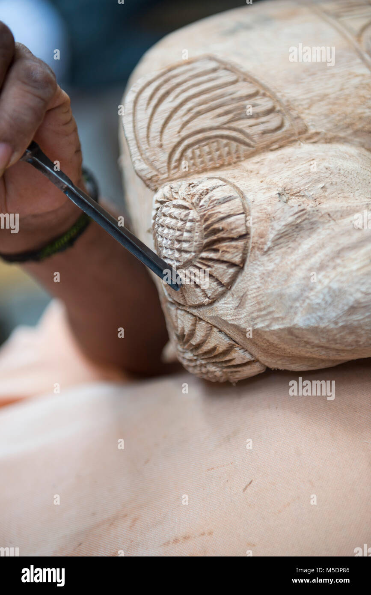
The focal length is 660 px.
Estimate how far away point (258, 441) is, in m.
0.429
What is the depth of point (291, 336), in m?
0.390
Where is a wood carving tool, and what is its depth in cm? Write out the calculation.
Location: (99, 215)
Opposite edges: (27, 149), (179, 286)
Size in the image = √((179 - 27)² + (286 - 149)²) = 205 px
Actual size ≈ 12.5 cm
Distance from the camera = focal length × actual size / size in the image = 660 × 12.5 / 205 = 40.2 cm
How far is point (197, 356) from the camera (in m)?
0.450
